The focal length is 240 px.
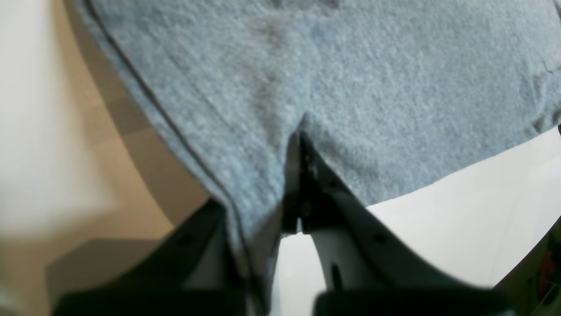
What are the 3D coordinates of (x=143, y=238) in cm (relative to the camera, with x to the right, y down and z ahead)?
(-6.5, 3.6, 10.8)

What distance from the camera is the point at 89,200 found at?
0.102m

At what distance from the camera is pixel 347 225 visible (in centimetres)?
6.9

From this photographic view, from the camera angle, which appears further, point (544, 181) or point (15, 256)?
point (544, 181)

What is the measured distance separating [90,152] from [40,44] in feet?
0.157

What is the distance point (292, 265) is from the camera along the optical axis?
135mm

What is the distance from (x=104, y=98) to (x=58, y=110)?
0.019 meters

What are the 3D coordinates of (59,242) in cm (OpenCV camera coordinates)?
(-9.5, 3.4, 9.8)

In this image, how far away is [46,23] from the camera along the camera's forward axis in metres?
0.096

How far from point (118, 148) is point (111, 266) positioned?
0.172 ft

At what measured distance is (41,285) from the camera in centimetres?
9.6

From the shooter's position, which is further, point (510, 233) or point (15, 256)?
point (510, 233)

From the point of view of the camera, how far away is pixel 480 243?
0.200 metres

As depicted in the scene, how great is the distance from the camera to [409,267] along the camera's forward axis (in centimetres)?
5.5

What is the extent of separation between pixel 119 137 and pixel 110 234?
0.142 ft

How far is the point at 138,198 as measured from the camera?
0.108 meters

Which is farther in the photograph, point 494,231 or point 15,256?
point 494,231
